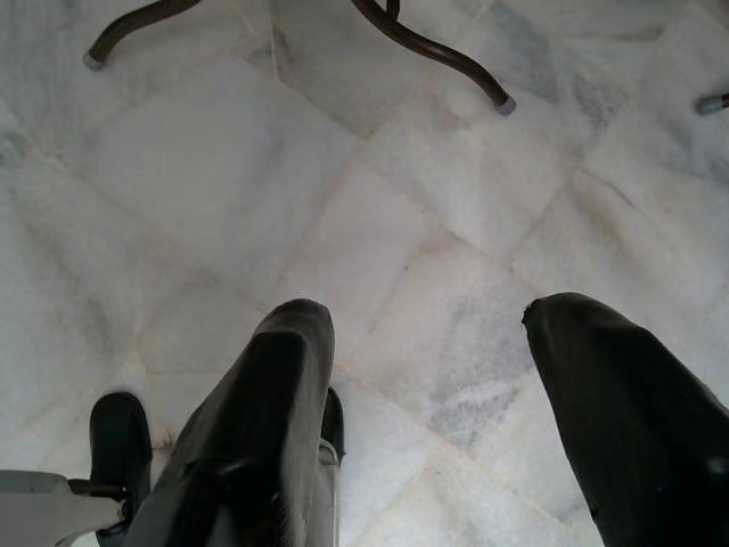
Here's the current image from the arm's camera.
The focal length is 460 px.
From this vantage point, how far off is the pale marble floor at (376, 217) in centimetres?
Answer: Roughly 69.1 centimeters.
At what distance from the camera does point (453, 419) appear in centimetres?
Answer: Roughly 64.8 centimeters.
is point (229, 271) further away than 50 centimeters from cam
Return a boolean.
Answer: True
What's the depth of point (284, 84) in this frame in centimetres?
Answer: Roughly 72.3 centimeters.
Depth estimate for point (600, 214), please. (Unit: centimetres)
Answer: Roughly 71.4 centimeters.
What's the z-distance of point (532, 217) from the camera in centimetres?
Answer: Roughly 70.6 centimeters.
